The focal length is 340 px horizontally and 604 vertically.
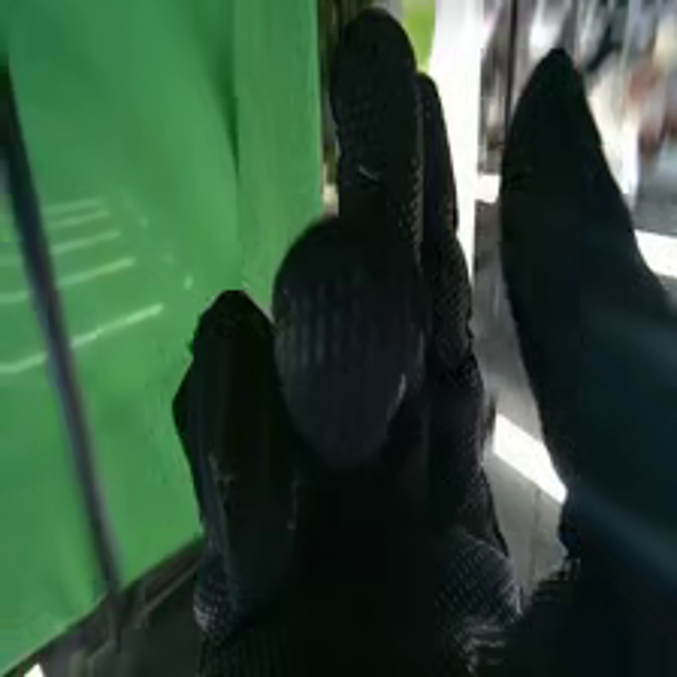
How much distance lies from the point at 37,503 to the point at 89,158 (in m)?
0.58

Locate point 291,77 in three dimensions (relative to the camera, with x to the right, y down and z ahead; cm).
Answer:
(-16.0, -46.7, 109.3)

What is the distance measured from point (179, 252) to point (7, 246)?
392mm

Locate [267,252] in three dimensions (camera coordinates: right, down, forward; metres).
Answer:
(-0.258, -0.164, 1.189)

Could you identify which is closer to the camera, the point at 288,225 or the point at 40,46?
the point at 40,46

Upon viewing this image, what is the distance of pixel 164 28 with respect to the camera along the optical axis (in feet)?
2.96

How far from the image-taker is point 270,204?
1.16 meters

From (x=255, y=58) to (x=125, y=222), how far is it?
0.46 m

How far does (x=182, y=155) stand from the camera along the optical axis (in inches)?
38.72

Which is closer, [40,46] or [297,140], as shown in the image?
[40,46]

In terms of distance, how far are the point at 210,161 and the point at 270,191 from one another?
0.657 feet

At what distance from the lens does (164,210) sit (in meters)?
0.99

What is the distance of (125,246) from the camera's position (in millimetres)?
957

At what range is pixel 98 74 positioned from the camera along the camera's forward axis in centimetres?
86.0

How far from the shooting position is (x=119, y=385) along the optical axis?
3.307ft

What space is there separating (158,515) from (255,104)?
81.5cm

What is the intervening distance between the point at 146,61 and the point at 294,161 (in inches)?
17.70

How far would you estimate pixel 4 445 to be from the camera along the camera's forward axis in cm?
91.4

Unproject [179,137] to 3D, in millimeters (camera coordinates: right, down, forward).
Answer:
(-463, -319, 971)

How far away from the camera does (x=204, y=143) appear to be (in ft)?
3.30
